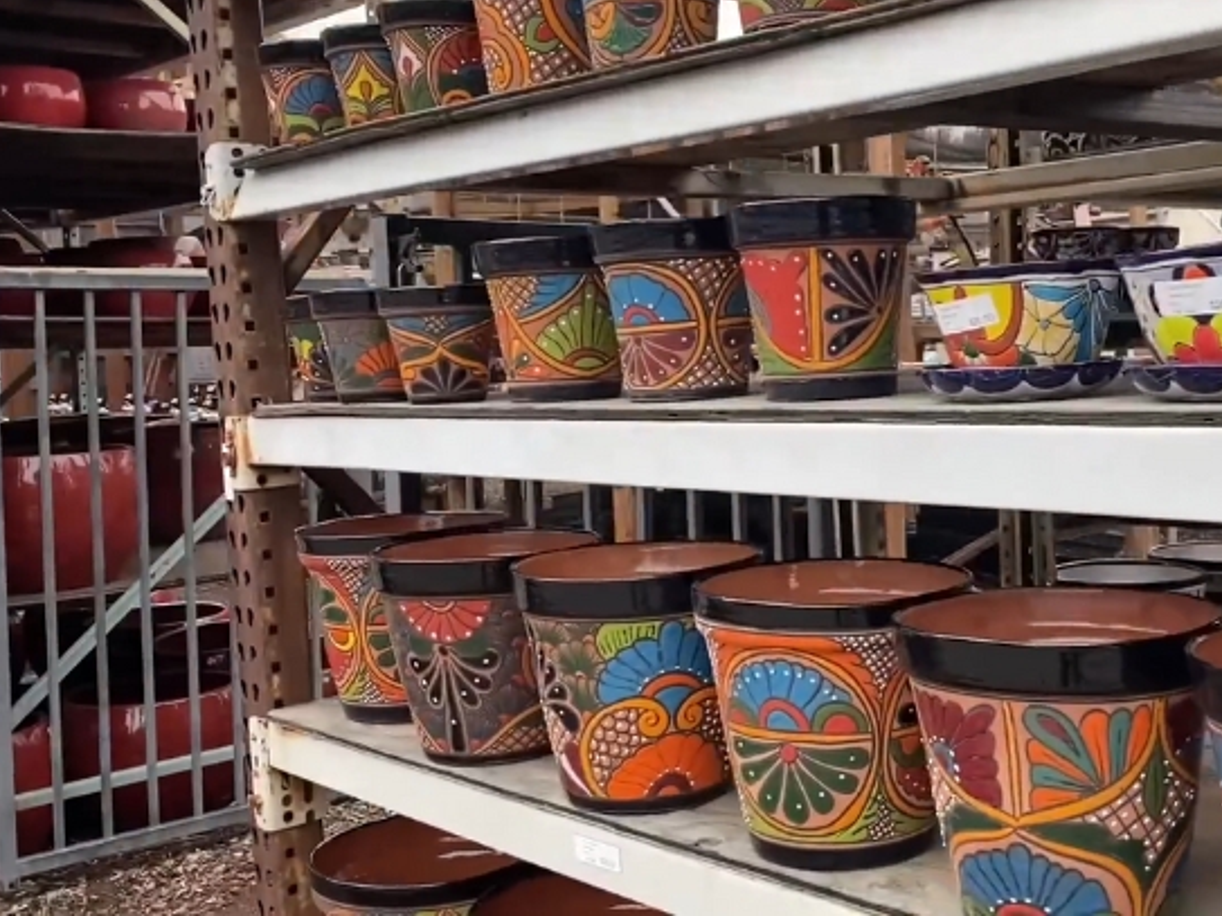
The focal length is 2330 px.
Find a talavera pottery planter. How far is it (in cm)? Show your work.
Pixel: (824, 707)
Edge pixels: (804, 561), (845, 869)
Size in pixels = √((845 - 804)² + (869 - 561)²) = 311 px
Real size ≈ 34.1 cm
Depth = focal length · real size / size in pixels = 2330 · 34.1 / 311 = 255.5 cm
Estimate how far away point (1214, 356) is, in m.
2.246
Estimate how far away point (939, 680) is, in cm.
229.8
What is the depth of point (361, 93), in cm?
335.2
